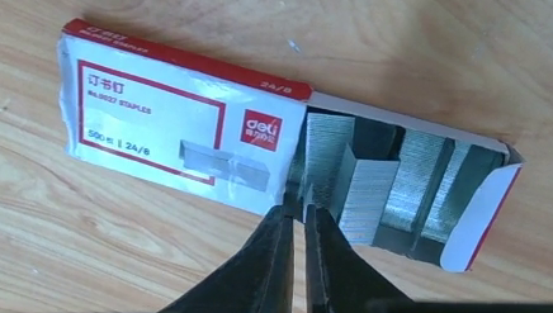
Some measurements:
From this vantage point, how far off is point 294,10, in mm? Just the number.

136

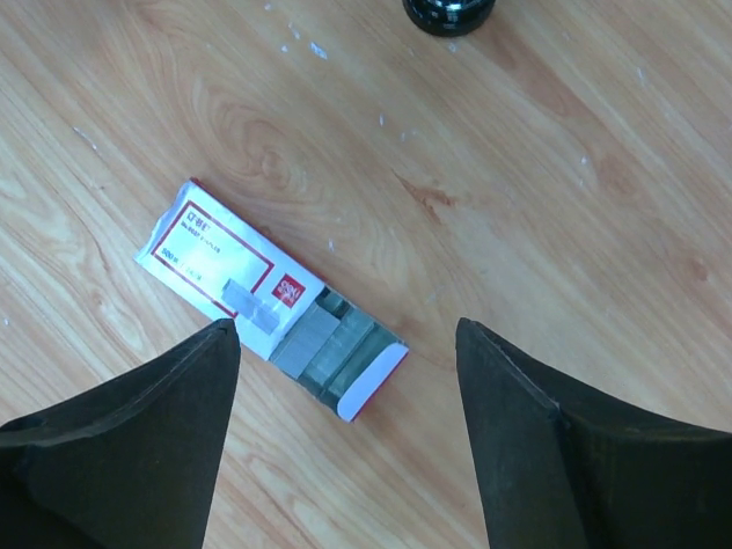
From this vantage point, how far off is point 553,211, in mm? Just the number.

202

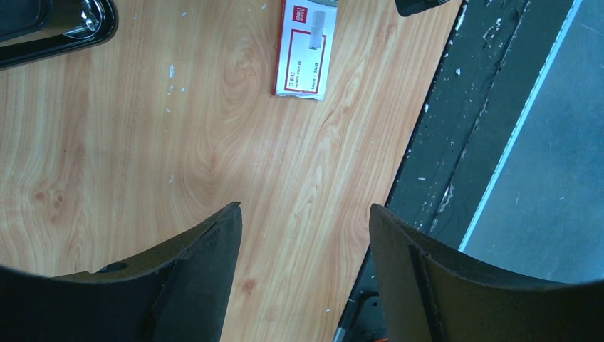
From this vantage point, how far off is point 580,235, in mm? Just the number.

429

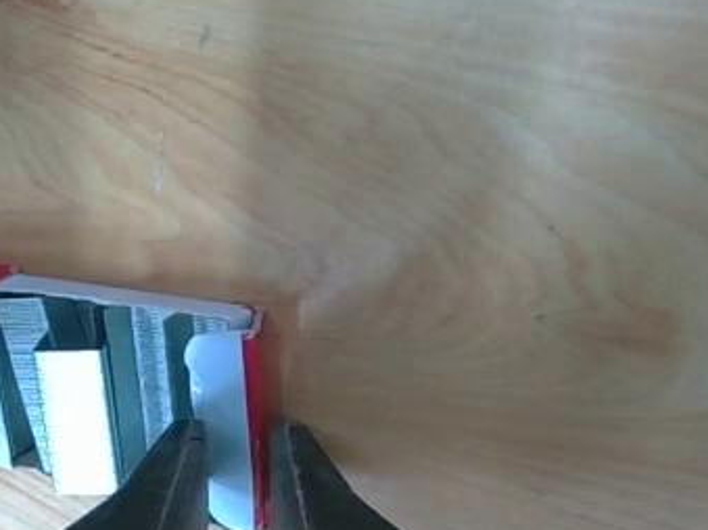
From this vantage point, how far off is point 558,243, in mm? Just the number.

122

